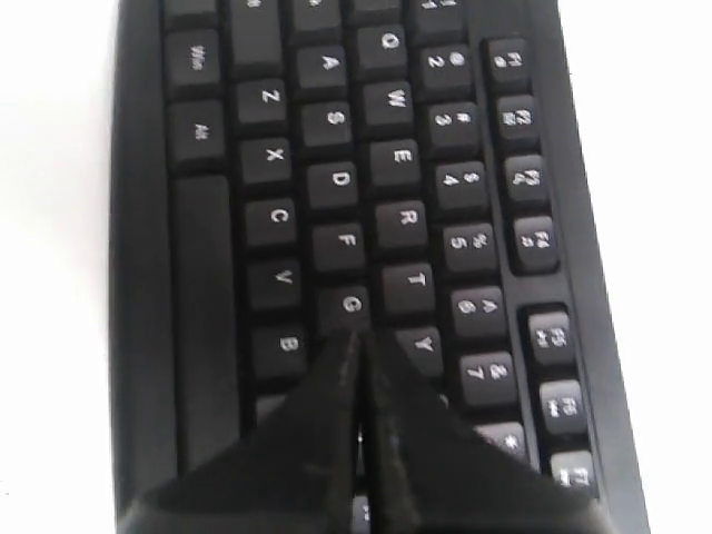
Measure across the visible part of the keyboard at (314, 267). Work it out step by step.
Physical span ≈ 14.7 cm
Edges: (110, 267), (601, 267)
Apparent span = 601 - 110 = 491 px
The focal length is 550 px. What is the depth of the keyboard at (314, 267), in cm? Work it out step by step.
Distance = focal length * physical span / apparent span = 550 * 14.7 / 491 = 16.5 cm
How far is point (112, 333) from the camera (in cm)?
16.5
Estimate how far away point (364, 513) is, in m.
0.15
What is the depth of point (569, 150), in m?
0.17
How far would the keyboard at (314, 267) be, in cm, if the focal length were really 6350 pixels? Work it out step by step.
Distance = focal length * physical span / apparent span = 6350 * 14.7 / 491 = 190.1 cm
